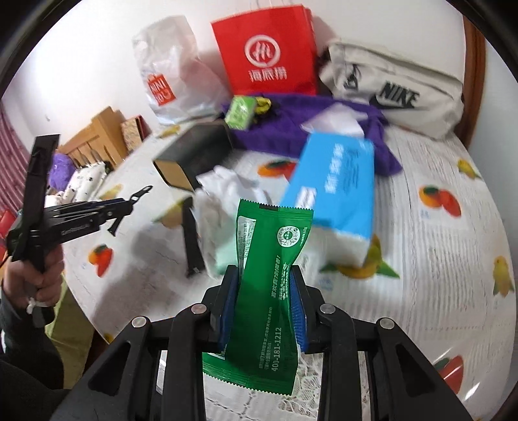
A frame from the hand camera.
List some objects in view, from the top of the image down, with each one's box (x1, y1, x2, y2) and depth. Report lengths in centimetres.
1. purple cloth: [232, 94, 402, 176], 29.3 cm
2. black cardboard box: [153, 119, 232, 191], 28.4 cm
3. blue and white box: [281, 133, 375, 267], 18.4 cm
4. white tissue: [193, 166, 270, 279], 22.7 cm
5. green packet: [203, 199, 313, 395], 8.6 cm
6. white tissue: [294, 226, 327, 286], 20.0 cm

